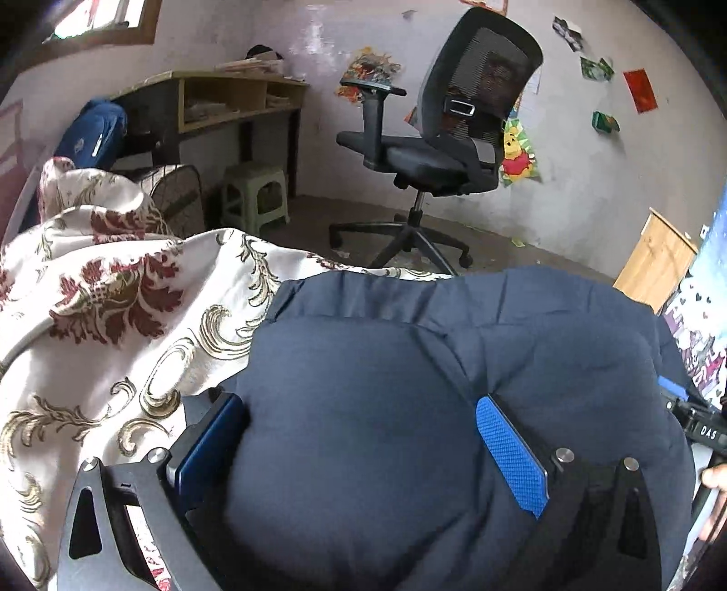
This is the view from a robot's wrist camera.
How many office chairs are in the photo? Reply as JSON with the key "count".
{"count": 1}
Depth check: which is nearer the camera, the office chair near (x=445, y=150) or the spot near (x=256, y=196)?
the office chair
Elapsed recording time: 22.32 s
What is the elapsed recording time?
The elapsed recording time is 22.32 s.
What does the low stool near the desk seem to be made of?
It seems to be made of plastic.
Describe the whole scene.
A gripper is holding or pressing against a dark navy fabric item in the foreground, next to a light patterned cover with red and gold designs. Behind it is a room with a black swivel chair, a desk, a low stool and a blue bag. The plain walls have colourful pictures and scraps of paper stuck on them.
